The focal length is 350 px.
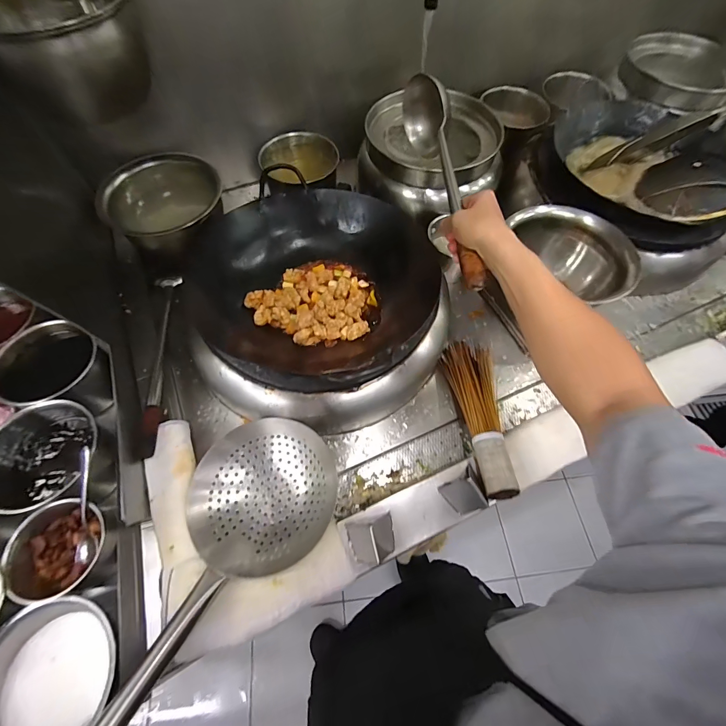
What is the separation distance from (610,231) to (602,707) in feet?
2.57

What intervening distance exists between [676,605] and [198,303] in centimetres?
65.2

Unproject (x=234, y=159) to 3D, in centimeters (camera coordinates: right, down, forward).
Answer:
(-36.1, -57.2, 97.4)

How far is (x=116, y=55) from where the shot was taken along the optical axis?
52.6cm

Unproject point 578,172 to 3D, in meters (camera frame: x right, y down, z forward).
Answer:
(0.511, -0.452, 0.821)

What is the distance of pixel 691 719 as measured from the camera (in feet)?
0.51

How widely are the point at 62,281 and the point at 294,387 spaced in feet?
1.82

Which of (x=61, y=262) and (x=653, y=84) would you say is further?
(x=653, y=84)

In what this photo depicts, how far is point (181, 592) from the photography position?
476 millimetres

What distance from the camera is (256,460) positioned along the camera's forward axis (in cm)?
60.7

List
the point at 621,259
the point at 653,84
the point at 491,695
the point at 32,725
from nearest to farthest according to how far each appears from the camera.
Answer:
1. the point at 491,695
2. the point at 32,725
3. the point at 621,259
4. the point at 653,84

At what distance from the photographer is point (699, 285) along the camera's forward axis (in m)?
0.81

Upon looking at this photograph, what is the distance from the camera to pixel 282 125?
1.04 meters

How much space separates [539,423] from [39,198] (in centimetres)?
104.7

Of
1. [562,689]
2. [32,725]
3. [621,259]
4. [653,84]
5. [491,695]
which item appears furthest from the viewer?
[653,84]

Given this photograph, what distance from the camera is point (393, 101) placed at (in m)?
0.80

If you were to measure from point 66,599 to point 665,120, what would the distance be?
1513mm

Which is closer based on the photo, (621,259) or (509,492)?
(509,492)

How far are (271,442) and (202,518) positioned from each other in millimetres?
154

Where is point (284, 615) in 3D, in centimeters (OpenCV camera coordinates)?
(-11.0, 35.2, 48.4)

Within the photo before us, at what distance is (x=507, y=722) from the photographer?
0.697ft

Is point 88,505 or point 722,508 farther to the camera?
point 88,505

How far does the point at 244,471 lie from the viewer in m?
0.60
